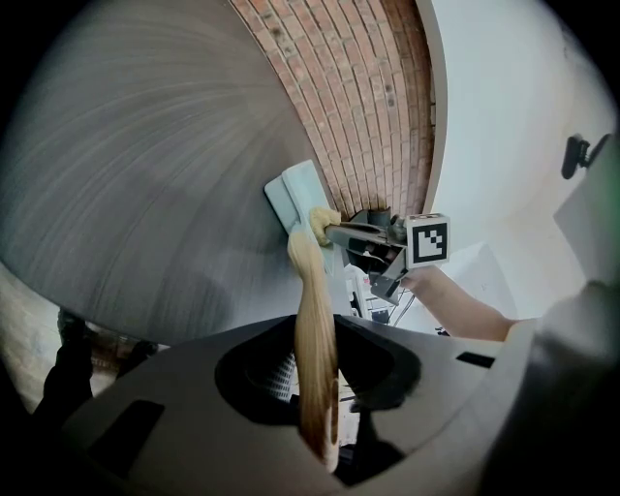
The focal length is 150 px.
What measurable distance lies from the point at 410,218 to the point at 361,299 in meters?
1.220

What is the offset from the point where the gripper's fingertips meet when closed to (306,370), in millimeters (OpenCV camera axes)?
(-11, 18, -41)

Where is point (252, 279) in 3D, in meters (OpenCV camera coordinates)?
(-0.048, 0.027, 0.111)

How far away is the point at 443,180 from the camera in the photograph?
2.159 ft

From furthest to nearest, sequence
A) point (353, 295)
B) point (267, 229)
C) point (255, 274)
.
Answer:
1. point (353, 295)
2. point (267, 229)
3. point (255, 274)

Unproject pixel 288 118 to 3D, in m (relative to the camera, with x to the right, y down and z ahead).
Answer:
(-0.070, -0.374, 0.349)

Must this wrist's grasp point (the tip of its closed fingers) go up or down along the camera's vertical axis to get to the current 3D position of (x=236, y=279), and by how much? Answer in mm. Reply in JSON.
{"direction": "up", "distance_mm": 29}

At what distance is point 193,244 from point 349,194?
0.967 meters

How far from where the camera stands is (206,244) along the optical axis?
0.261 feet

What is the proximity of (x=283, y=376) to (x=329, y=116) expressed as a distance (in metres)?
0.832

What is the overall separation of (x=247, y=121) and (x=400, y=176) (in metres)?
0.967

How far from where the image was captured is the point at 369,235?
21.3cm

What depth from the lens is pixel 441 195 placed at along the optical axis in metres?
0.746

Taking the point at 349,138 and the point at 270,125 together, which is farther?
the point at 349,138

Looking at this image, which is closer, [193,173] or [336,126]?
[193,173]

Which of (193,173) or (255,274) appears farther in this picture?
(255,274)

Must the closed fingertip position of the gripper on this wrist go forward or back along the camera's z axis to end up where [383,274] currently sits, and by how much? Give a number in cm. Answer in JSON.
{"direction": "forward", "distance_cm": 9.8}

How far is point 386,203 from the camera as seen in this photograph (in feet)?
3.258

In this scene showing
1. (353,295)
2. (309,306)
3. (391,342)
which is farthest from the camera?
(353,295)

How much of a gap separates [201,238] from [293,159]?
0.283m

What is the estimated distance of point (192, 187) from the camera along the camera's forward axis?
73 mm

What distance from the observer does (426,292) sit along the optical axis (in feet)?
0.672

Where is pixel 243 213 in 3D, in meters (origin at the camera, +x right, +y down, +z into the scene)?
(-0.059, -0.027, 0.118)

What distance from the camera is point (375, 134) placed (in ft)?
1.983

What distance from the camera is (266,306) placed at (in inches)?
4.71

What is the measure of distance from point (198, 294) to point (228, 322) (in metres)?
0.027

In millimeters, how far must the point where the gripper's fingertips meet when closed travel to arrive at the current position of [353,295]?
1152
